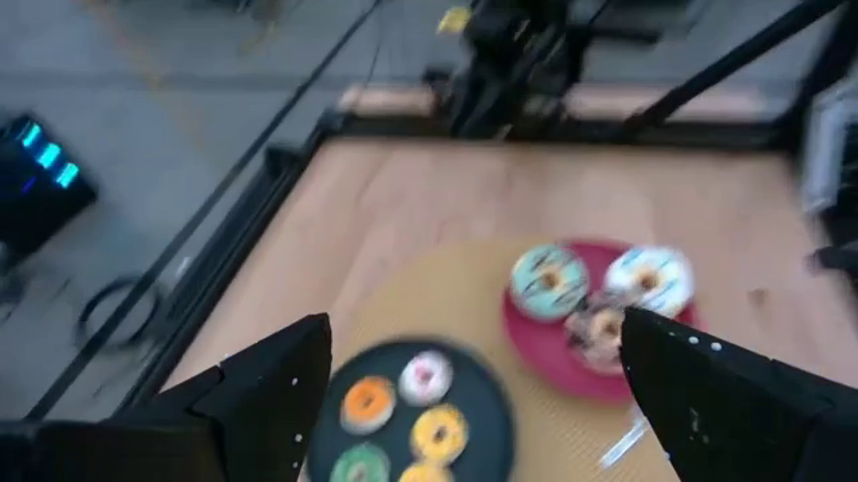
**Cropping in from just one edge, from which edge, bottom or top, would the mint-green donut at (550, 283) survive longer than the orange donut at (370, 396)?**
Bottom.

**If the orange donut at (370, 396) is towed to the right on screen, is it being pulled toward the mint-green donut at (550, 283)?**
Yes.

**To move the view from the orange donut at (370, 396) over to the mint-green donut at (550, 283), should the camera pan right or left?**
Right.

**With scissors working up from the picture's bottom, which of the mint-green donut at (550, 283) or the mint donut at (365, 461) do they reach first?**
The mint donut.

